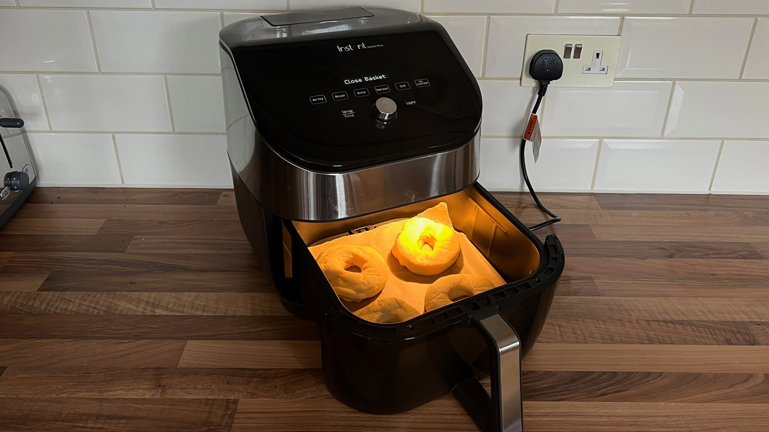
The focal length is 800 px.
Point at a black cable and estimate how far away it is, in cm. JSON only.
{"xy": [526, 174], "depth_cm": 121.6}
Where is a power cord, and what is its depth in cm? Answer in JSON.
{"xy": [543, 75], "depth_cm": 112.4}
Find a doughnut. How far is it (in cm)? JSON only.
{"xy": [354, 279], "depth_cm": 88.3}
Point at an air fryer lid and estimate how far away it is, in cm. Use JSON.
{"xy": [348, 84], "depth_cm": 85.2}
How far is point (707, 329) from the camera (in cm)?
93.9
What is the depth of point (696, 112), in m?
1.18
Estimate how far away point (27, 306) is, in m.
0.96
